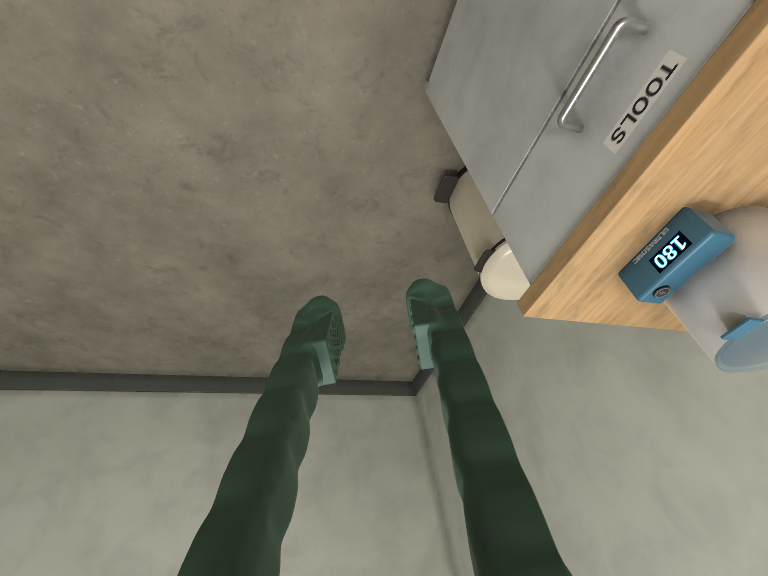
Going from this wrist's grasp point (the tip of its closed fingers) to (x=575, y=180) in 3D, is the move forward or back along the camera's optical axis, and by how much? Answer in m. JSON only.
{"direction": "forward", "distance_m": 0.271}

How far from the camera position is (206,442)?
1606 millimetres

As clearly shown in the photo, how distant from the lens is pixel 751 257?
0.37 meters

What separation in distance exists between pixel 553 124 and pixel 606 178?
125 mm

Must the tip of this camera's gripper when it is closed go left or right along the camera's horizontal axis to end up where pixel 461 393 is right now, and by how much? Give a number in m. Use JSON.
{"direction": "right", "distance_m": 0.023}

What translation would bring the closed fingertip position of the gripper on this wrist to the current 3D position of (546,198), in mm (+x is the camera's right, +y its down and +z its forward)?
(205, -123, 314)

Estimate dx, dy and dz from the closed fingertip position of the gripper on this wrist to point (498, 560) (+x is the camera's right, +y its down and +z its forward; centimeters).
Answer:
(2.0, 2.7, -11.6)

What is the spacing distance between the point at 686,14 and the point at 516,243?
0.904 ft

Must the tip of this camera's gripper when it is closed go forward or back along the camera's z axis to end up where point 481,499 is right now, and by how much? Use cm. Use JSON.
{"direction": "back", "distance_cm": 10.6}

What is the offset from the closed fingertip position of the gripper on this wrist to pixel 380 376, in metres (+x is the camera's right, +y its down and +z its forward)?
(-0.014, 0.441, 1.840)

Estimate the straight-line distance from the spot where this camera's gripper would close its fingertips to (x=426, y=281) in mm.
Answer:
28

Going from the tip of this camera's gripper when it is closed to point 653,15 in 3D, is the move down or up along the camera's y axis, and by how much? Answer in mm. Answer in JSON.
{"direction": "up", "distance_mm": 270}

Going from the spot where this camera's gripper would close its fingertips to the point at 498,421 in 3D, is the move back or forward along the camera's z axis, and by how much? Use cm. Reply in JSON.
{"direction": "back", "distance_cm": 8.9}

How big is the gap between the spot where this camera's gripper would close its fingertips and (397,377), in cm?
192.8

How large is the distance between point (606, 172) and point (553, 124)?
0.12 metres

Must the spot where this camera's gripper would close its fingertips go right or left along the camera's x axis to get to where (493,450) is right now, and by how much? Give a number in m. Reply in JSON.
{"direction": "right", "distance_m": 0.025}

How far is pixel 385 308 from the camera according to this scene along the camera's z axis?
1.62 m

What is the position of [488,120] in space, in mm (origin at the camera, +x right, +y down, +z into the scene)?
(170, -272, 637)

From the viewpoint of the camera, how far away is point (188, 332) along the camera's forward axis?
5.092 ft

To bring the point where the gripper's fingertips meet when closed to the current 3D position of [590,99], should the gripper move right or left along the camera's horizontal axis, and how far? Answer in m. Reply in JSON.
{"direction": "right", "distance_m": 0.233}
